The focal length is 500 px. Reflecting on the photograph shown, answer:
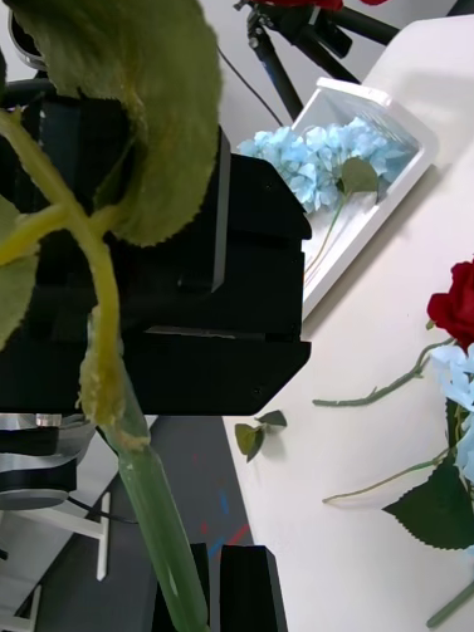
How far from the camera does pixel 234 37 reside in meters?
2.099

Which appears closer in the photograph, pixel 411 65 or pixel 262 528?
pixel 262 528

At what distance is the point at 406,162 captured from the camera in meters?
0.683

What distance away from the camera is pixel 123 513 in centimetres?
291.4

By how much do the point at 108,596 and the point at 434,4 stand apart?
337.2 cm

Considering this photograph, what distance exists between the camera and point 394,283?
0.637 metres

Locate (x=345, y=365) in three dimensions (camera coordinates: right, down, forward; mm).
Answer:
(138, 63, 645)

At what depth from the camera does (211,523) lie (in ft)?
6.856

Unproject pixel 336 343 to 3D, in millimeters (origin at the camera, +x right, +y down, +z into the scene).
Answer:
(134, 38, 683)

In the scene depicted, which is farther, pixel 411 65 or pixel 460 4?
pixel 460 4

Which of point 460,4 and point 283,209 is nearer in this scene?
point 283,209

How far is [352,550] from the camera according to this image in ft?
1.662

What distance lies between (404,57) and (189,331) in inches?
36.87

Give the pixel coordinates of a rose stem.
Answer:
(167,539)

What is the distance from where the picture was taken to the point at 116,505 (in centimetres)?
305.8

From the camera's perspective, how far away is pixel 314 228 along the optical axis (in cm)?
84.8

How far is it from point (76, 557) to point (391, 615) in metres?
3.337

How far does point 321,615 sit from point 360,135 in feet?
1.963
